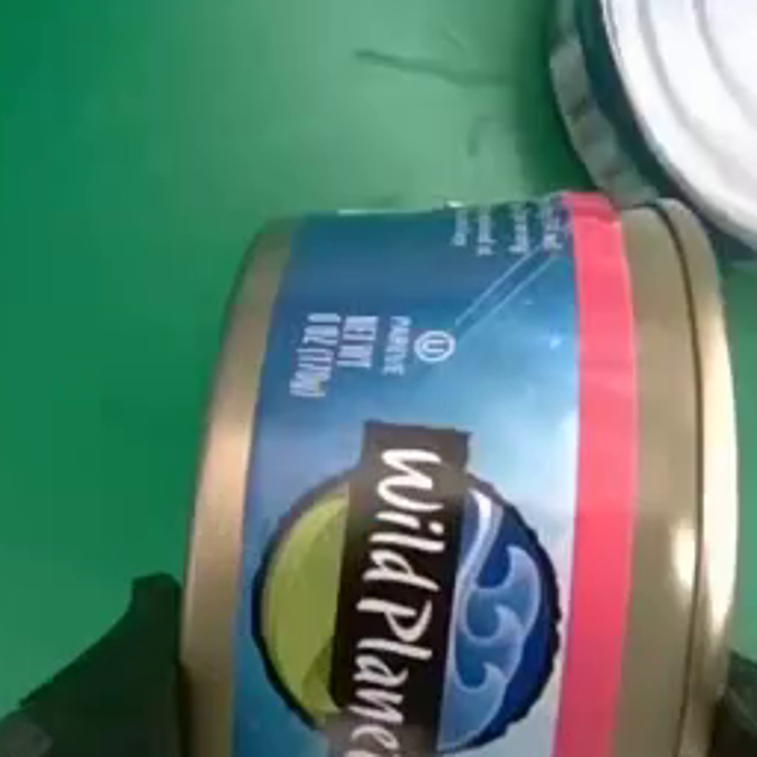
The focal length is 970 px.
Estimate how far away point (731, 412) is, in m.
0.08
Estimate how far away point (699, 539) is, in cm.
7.7
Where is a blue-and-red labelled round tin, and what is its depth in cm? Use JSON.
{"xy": [462, 566], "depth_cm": 7.8}
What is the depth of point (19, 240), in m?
0.17
